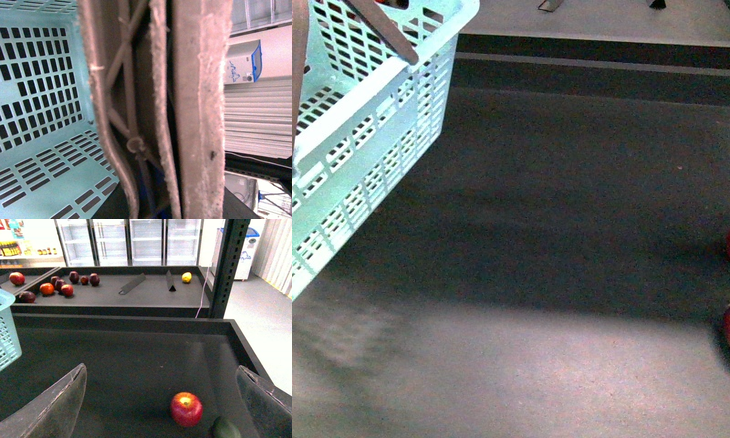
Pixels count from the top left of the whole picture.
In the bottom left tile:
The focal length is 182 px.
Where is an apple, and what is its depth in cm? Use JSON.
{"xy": [186, 409], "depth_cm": 44.4}
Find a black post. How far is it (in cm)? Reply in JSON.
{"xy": [230, 264], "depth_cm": 65.4}
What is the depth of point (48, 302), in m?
1.13
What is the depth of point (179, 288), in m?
1.24
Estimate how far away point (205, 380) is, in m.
0.60
